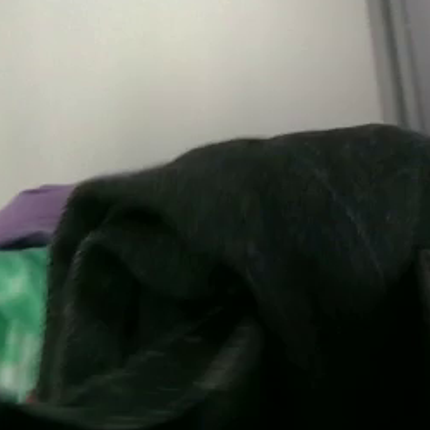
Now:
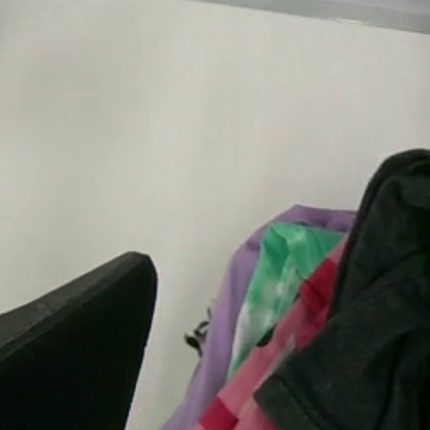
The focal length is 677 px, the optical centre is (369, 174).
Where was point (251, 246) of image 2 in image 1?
out of view
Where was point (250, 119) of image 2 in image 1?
out of view
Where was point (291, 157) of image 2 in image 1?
[62, 33]
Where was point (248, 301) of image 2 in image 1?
out of view
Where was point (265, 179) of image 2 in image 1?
[23, 76]
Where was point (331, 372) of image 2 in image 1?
out of view
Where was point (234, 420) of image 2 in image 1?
out of view
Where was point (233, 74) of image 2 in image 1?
out of view
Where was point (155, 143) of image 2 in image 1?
out of view
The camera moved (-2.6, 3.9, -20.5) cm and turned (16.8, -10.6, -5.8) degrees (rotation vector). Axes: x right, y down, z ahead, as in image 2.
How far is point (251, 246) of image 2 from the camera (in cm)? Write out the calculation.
Same point in image 1: out of view, so can't triangulate
Depth by eye ≈ 39.7 cm
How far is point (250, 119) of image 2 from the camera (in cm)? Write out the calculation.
Same point in image 1: out of view, so can't triangulate
Depth by eye ≈ 62.9 cm
